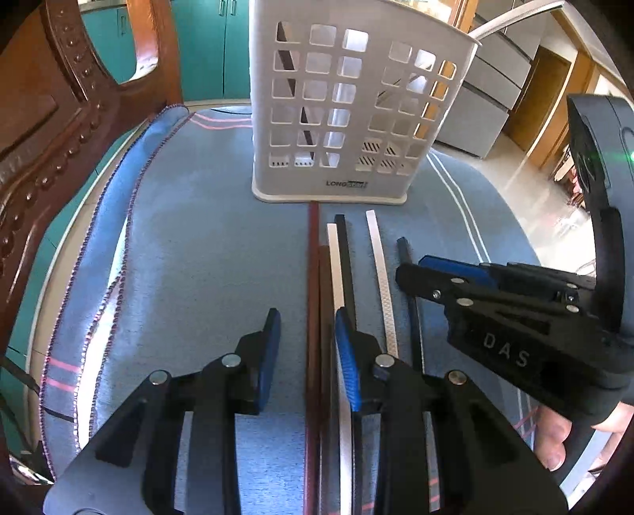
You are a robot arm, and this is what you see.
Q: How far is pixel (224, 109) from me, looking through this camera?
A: About 9.5 inches.
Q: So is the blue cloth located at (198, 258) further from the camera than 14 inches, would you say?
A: no
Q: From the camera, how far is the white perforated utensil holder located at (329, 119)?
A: Around 5.3 inches.
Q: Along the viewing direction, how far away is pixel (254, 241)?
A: The camera is 6.3 inches from pixel (254, 241).
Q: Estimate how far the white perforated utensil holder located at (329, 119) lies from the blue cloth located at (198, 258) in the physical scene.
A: I'd say 4.7 inches.
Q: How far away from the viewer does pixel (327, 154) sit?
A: The camera is 6.2 inches from pixel (327, 154).
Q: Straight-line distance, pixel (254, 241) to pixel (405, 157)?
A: It's about 5.0 inches.
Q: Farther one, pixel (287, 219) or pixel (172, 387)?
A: Pixel (287, 219) is more distant.
